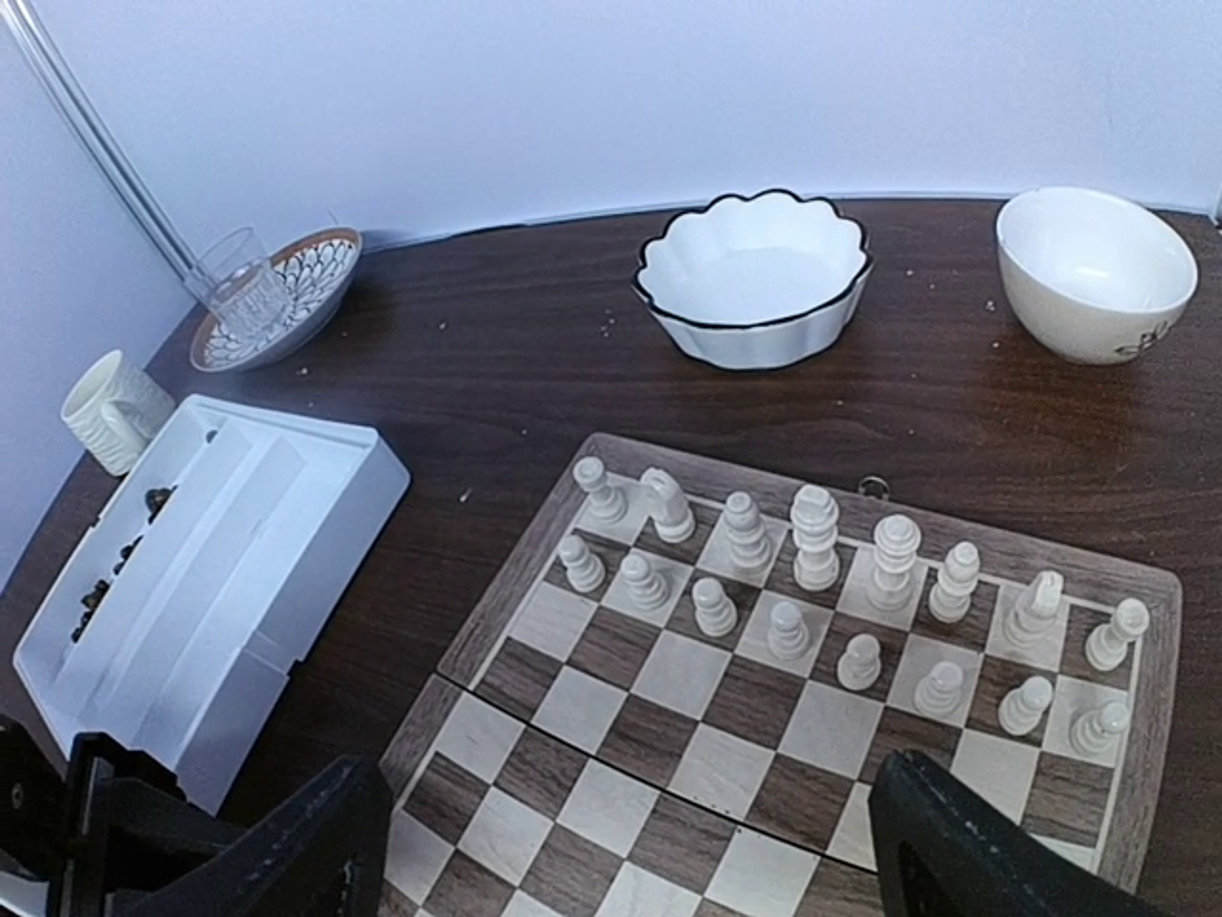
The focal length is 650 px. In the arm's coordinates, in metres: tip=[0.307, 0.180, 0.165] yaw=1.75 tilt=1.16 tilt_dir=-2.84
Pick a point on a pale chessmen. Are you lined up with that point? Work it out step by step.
Pale chessmen: at (1110, 640)
Spot straight below the gripper: (740, 863)
Gap right in the image ~ 0.145 m
Gap up in the image ~ 0.047 m
Image right, in the arm's axes = (cos(yaw), sin(yaw)) = (cos(1.75), sin(1.75)) = (-0.178, 0.984)
Image up, in the arm's axes = (-sin(yaw), cos(yaw)) = (-0.984, -0.178)
Move = gap right * image right + gap up * image up = 0.145 * (-0.178, 0.984) + 0.047 * (-0.984, -0.178) = (-0.072, 0.134) m
Target = tip + move = (0.307, 0.180) + (-0.072, 0.134) = (0.235, 0.314) m
Length of the move = sqrt((-0.072)**2 + 0.134**2) = 0.152 m
Lined up (within 0.02 m)? 0.152 >= 0.02, so no
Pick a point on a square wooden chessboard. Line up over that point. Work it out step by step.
Square wooden chessboard: at (600, 759)
Spot straight below the gripper: (740, 863)
Gap right in the image ~ -0.049 m
Gap up in the image ~ 0.043 m
Image right, in the arm's axes = (cos(yaw), sin(yaw)) = (cos(1.75), sin(1.75)) = (-0.178, 0.984)
Image up, in the arm's axes = (-sin(yaw), cos(yaw)) = (-0.984, -0.178)
Move = gap right * image right + gap up * image up = -0.049 * (-0.178, 0.984) + 0.043 * (-0.984, -0.178) = (-0.034, -0.056) m
Target = tip + move = (0.307, 0.180) + (-0.034, -0.056) = (0.273, 0.124) m
Length of the move = sqrt((-0.034)**2 + (-0.056)**2) = 0.066 m
Lined up to begin with (within 0.02 m)? 0.066 >= 0.02, so no
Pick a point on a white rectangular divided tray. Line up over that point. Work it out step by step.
White rectangular divided tray: at (235, 577)
Spot straight below the gripper: (740, 863)
Gap right in the image ~ -0.306 m
Gap up in the image ~ 0.166 m
Image right, in the arm's axes = (cos(yaw), sin(yaw)) = (cos(1.75), sin(1.75)) = (-0.178, 0.984)
Image up, in the arm's axes = (-sin(yaw), cos(yaw)) = (-0.984, -0.178)
Move = gap right * image right + gap up * image up = -0.306 * (-0.178, 0.984) + 0.166 * (-0.984, -0.178) = (-0.109, -0.331) m
Target = tip + move = (0.307, 0.180) + (-0.109, -0.331) = (0.198, -0.151) m
Length of the move = sqrt((-0.109)**2 + (-0.331)**2) = 0.348 m
Lined up to begin with (within 0.02 m)? 0.348 >= 0.02, so no
